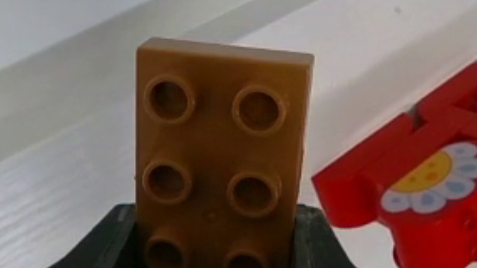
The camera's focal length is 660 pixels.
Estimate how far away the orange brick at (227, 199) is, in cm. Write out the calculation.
Physical size: about 3.0 cm
Edge pixels: (138, 190), (295, 206)
Size in pixels = sqrt((295 - 138)^2 + (206 - 190)^2) = 158 px
Distance from the camera = focal length * physical size / size in pixels = 660 * 3.0 / 158 = 12.5 cm
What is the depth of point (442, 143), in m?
0.311
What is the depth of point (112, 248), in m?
0.114
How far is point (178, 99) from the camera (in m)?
0.122
